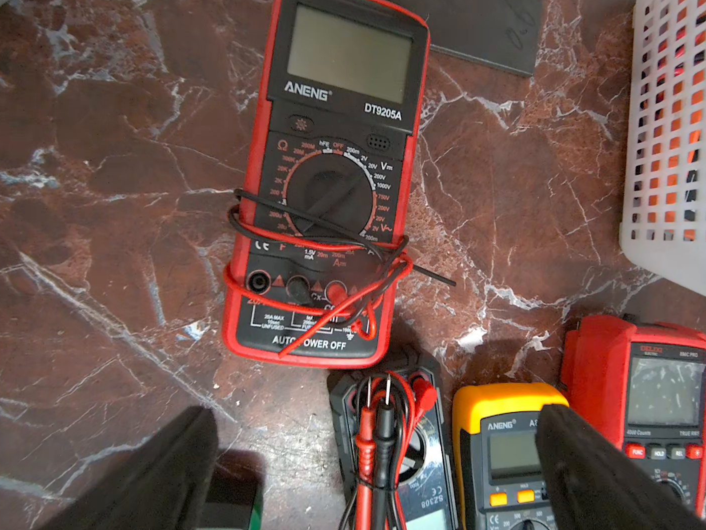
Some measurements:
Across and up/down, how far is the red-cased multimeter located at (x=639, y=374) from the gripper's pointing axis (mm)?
To line the gripper up with the red-cased multimeter located at (x=639, y=374) in its own frame, it should move 159 mm to the right and 74 mm down.
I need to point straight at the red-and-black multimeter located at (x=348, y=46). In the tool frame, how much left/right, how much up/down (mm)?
Move the gripper 13 mm to the left and 89 mm up.
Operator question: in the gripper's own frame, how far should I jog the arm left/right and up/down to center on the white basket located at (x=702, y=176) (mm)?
The sideways and vertical offset from the gripper's axis to the white basket located at (x=702, y=176) is 178 mm to the right and 31 mm up.
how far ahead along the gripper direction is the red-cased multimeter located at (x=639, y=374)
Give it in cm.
Looks like 8 cm.
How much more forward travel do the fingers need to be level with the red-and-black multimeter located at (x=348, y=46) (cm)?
Roughly 14 cm.
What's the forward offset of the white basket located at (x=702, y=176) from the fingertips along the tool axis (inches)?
Roughly 4 in ahead of the tips.
